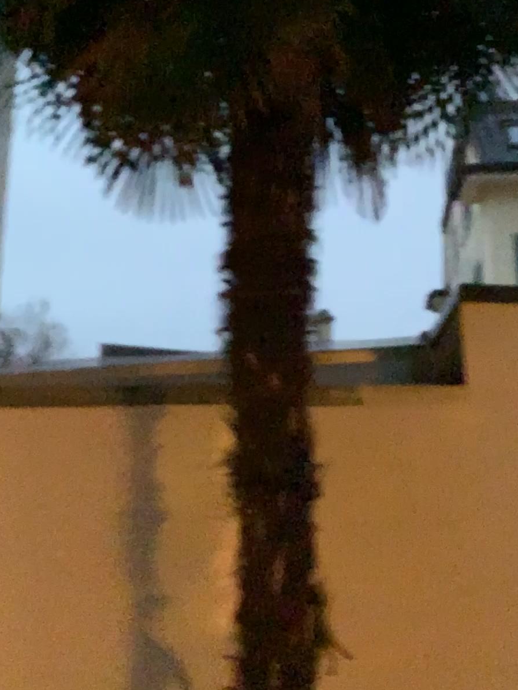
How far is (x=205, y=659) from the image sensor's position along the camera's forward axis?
11.8ft

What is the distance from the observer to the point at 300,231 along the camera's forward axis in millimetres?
3294

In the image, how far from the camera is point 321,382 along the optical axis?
3329 mm

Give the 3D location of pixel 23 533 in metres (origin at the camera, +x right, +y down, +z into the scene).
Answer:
(-0.92, 0.74, 3.71)

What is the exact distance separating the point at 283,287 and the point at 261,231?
0.23 metres

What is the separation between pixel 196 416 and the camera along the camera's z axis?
389cm

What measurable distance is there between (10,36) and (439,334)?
7.03ft

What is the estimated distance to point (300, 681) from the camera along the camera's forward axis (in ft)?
9.58

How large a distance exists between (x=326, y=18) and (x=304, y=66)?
8.7 inches

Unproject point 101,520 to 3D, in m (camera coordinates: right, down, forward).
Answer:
(-0.62, 0.70, 3.74)

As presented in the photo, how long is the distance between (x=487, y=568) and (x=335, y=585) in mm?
611

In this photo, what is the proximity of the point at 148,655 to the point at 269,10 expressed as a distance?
238cm

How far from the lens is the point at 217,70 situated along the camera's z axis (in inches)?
117

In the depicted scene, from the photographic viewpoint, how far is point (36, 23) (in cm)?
335

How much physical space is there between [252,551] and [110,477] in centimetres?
96

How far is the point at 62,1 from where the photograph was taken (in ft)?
10.2

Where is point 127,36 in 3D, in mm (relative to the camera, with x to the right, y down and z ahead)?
(-454, -1065, 3178)

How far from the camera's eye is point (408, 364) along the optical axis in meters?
3.96
